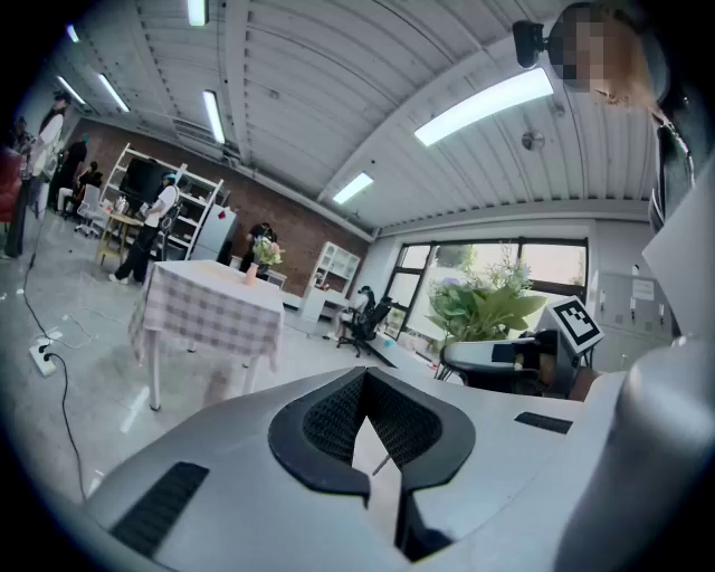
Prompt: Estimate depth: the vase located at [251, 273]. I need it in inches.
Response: 35.6

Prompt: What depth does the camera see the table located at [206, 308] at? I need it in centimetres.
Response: 53.3

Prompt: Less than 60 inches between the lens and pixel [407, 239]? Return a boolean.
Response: false

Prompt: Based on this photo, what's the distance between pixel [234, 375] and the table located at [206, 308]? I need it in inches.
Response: 41.0

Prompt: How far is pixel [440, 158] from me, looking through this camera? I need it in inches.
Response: 66.6

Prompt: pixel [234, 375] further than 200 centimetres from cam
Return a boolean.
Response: false

